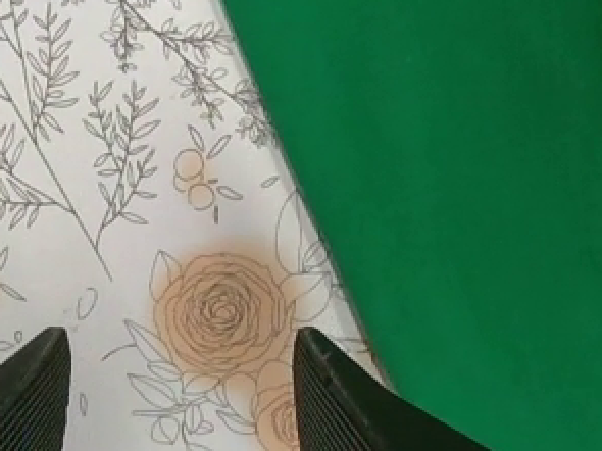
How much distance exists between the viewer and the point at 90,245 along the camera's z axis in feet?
0.807

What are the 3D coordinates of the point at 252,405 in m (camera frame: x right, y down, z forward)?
(-0.016, 0.057, 0.252)

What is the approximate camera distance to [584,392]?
250mm

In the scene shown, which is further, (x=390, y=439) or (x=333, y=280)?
(x=333, y=280)

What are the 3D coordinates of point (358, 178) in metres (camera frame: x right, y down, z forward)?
(0.016, -0.014, 0.243)

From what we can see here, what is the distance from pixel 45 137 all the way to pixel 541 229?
153 mm

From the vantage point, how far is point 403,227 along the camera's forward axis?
244 mm

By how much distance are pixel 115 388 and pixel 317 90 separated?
0.112 meters

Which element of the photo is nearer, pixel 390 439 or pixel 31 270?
pixel 390 439

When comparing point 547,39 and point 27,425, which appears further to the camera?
point 547,39

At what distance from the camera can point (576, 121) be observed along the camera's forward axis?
0.814 ft

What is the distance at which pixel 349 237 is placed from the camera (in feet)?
0.798

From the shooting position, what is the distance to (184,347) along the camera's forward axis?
0.820 feet

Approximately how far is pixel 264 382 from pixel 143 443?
43 mm

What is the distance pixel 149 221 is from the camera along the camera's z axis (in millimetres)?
247

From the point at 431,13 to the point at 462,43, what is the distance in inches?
0.50

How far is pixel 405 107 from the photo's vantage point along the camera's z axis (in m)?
0.243

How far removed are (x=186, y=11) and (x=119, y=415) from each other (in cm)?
12.8

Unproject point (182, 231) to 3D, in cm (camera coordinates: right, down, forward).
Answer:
(-3.7, 0.2, 24.8)

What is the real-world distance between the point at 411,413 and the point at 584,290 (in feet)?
0.530

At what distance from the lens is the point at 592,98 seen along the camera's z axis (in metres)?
0.248
